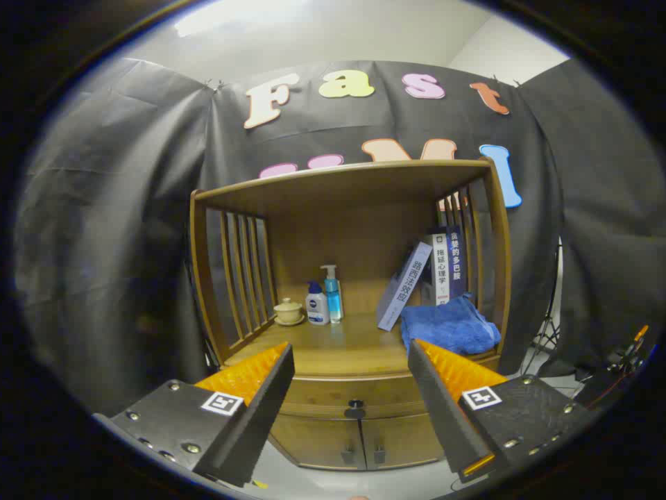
Prompt: In this picture, how far from the camera is the soft folded towel seen at (449, 325)?
Response: About 35.0 centimetres.

Prompt: Figure out whether the small dark round knob seen at (355, 403) or the small lidded ceramic cup seen at (288, 310) is nearer the camera.
Response: The small dark round knob, I think.

Prompt: Which sits in front relative to the camera, the brown wooden cabinet seen at (346, 188) or the leaning books seen at (429, 275)?
Response: The brown wooden cabinet, by the look of it.

Prompt: Point (211, 130) — depth?
Response: Estimated at 76.4 centimetres.

Prompt: what is distance of point (455, 233) to the camera
Response: About 45.9 centimetres from the camera.

Prompt: What distance is there between the soft folded towel seen at (449, 325) and the leaning books seen at (429, 275)?
Response: Straight line: 19.4 centimetres.

Prompt: Compare the depth of point (434, 281) and point (201, 135); which is closer to the camera?
Response: Point (434, 281) is in front.

Prompt: Distance of the small dark round knob seen at (355, 403) relative to point (211, 130)?
Response: Around 118.1 centimetres, point to point.

